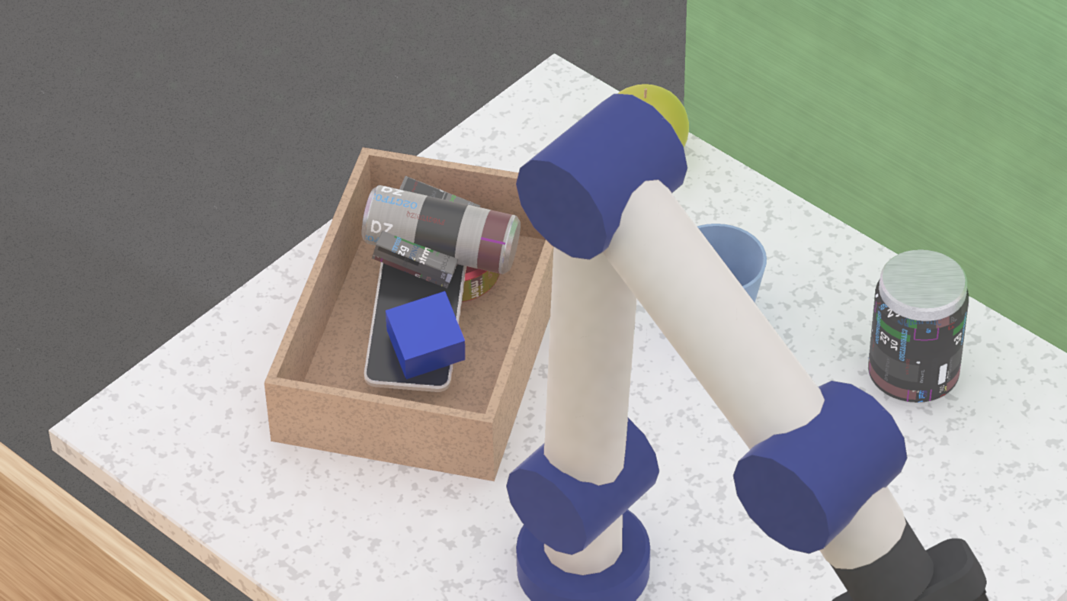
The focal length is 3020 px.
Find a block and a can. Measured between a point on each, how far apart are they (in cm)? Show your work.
Block: pixel (425, 335), depth ≈ 260.8 cm
Can: pixel (443, 227), depth ≈ 266.0 cm
Difference across the image ≈ 9.5 cm
Depth difference = 266.0 − 260.8 = 5.2 cm
Distance = √(difference across the image² + depth difference²) = √(9.5² + 5.2²) = 10.8 cm
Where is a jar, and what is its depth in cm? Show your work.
Location: (918, 326)
Opposite edges: (910, 401), (927, 250)
Size in the image = √((927 − 910)² + (401 − 250)²) = 152 px
Physical size ≈ 13.4 cm
Distance = focal length × physical size / size in the image = 3020 × 13.4 / 152 = 266.2 cm
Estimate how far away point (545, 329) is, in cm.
270.4
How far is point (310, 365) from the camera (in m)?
2.676
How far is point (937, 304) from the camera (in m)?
2.557
